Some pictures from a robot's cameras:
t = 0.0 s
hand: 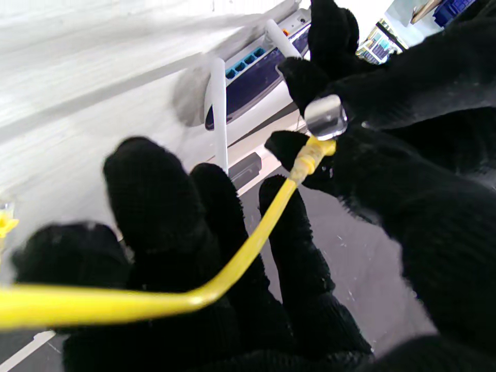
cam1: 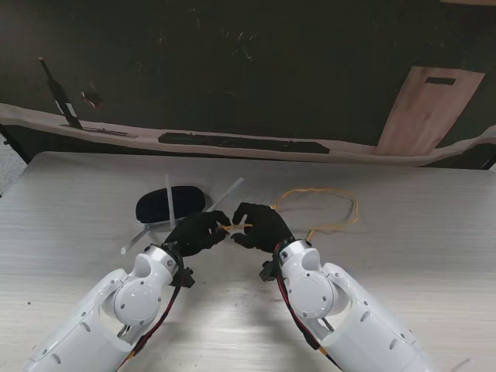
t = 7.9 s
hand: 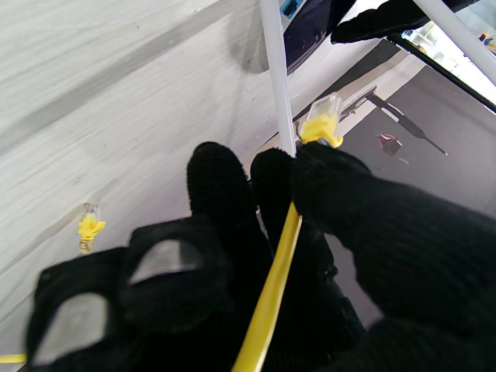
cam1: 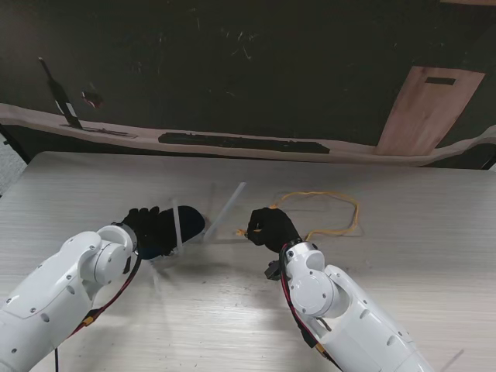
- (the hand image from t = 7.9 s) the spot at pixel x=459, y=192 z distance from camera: 637 mm
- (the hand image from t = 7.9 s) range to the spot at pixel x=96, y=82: 158 mm
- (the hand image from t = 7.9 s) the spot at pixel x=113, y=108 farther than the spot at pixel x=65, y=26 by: 57 mm
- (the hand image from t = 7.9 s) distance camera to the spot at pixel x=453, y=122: 750 mm
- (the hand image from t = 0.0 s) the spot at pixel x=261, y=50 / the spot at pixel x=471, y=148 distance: 256 mm
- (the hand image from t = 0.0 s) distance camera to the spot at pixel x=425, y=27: 1454 mm
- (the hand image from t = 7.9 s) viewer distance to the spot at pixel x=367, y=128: 685 mm
